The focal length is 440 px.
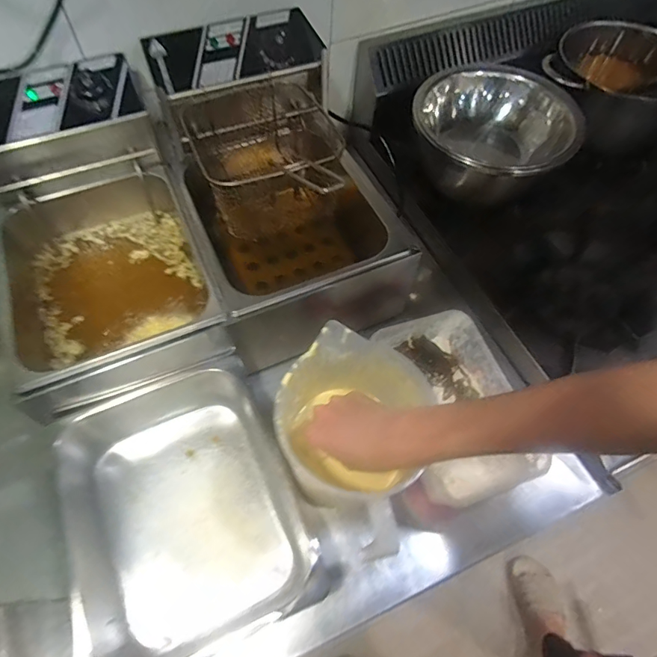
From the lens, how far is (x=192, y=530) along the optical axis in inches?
22.45

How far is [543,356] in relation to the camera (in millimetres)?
683

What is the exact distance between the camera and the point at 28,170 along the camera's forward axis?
2.029 feet

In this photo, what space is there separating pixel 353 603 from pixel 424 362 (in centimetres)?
34.2

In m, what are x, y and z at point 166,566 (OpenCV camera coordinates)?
(-0.210, 0.308, 0.547)

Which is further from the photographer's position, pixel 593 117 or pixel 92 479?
pixel 593 117

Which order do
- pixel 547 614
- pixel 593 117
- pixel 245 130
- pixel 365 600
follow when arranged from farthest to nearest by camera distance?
pixel 547 614, pixel 593 117, pixel 245 130, pixel 365 600

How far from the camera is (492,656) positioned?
1.16 metres

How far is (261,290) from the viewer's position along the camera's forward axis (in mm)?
700

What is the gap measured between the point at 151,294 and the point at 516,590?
122.9cm

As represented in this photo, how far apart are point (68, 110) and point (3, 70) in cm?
10.0

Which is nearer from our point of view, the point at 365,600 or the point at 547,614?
the point at 365,600

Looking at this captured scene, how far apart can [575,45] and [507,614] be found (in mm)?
1368

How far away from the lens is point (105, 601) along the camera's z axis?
49.6 centimetres

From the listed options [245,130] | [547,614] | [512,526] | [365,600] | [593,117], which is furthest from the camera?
[547,614]

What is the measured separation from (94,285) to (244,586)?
479mm

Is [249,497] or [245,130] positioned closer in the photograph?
[249,497]

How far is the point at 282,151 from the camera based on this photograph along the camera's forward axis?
722 millimetres

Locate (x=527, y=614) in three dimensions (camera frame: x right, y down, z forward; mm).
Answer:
(525, 763, 1181)

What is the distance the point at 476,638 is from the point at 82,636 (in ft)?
3.69

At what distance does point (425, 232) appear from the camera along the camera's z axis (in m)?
0.82

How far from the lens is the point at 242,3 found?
26.39 inches

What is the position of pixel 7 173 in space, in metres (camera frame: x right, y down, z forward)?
(-0.451, -0.217, 0.604)
